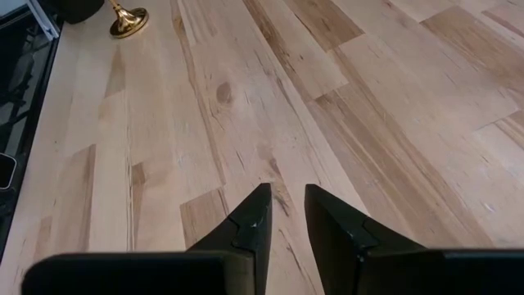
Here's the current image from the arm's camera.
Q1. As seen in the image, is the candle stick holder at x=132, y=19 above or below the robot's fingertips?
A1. above

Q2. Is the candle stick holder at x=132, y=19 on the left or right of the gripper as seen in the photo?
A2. left

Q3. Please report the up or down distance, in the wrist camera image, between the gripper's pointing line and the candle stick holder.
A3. 10.4cm up

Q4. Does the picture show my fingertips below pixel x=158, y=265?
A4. no

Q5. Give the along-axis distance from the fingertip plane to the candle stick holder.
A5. about 36.2cm

